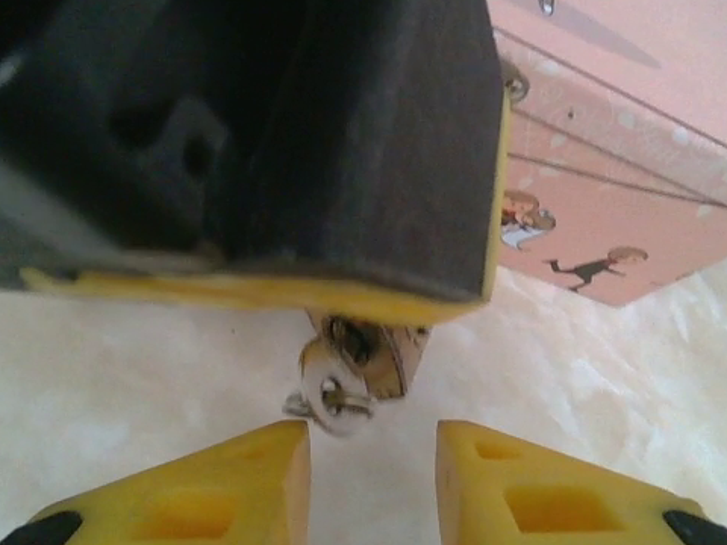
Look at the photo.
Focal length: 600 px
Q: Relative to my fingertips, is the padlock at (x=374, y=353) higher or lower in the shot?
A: higher
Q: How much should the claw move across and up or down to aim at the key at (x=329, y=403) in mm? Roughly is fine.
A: 7 millimeters to the left, 7 millimeters up
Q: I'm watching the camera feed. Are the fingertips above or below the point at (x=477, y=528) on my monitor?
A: above
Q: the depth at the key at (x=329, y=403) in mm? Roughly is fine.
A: 93 millimeters
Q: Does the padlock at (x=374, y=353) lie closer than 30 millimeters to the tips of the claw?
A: yes
